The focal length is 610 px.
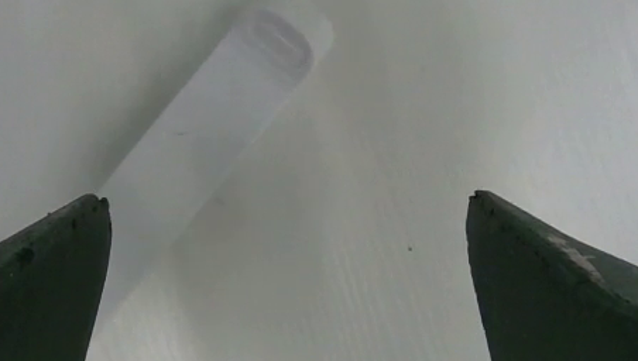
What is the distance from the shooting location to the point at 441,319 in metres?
0.227

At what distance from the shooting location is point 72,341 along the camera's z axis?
0.125 metres

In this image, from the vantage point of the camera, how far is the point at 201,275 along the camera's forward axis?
21.8 cm

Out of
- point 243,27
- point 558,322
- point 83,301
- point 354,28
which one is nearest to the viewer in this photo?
point 558,322

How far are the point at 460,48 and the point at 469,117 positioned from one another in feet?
0.083

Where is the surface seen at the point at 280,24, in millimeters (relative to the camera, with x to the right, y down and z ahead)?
(-13, -50, 192)

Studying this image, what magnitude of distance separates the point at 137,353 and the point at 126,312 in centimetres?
1.5

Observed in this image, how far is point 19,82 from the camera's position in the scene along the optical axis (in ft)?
0.681

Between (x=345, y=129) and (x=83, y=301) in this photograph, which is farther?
(x=345, y=129)

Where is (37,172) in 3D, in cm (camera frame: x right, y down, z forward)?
(-9.9, -0.3, 21.0)

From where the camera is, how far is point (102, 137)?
0.693 ft

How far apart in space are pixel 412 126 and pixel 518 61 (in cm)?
4.6

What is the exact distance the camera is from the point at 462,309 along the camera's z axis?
22.7 cm

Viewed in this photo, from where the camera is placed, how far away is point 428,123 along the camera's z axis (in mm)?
222

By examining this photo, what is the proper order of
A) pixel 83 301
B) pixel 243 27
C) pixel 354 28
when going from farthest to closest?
pixel 354 28 > pixel 243 27 > pixel 83 301

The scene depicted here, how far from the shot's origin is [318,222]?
22.1cm

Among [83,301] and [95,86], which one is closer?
[83,301]

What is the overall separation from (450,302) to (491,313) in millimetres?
94

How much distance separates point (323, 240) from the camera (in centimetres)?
22.1

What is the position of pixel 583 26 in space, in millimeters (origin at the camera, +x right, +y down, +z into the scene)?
(97, -57, 224)

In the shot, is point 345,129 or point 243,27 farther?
point 345,129

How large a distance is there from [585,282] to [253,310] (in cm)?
14.5

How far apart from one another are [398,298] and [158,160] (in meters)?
0.099
